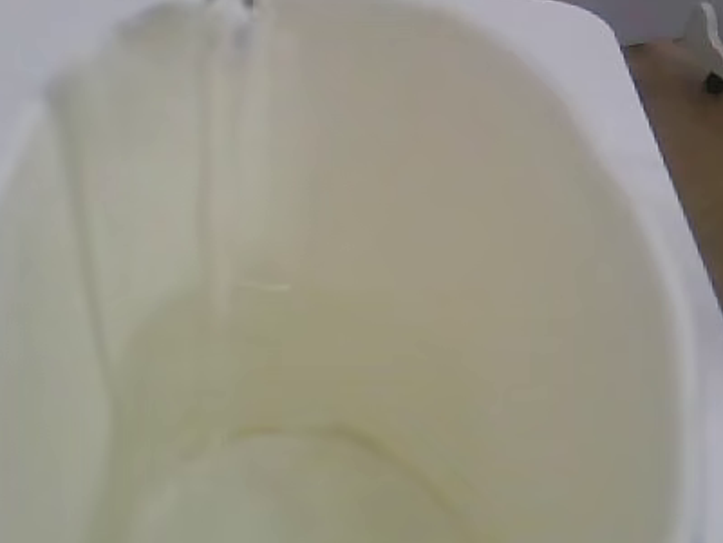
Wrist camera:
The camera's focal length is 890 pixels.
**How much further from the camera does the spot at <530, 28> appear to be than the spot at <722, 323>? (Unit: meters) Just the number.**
0.137

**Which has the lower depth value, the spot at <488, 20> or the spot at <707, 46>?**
spot at <488, 20>

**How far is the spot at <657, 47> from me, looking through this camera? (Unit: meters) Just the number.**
1.750

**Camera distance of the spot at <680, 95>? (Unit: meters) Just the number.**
1.662

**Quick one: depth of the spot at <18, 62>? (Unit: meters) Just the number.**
0.352

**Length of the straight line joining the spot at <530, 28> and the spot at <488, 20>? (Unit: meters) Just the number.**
0.020

